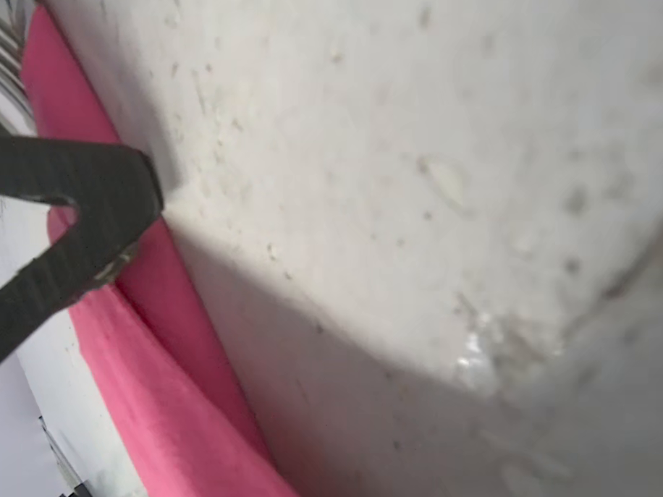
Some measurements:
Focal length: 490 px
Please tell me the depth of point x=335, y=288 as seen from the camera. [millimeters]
72 mm
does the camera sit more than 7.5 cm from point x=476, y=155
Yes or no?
No
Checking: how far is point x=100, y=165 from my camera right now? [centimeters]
8.8 cm
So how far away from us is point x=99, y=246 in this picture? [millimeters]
90 mm
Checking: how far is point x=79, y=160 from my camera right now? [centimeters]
8.5 cm
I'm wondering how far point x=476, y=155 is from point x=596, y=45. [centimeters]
1.3 cm
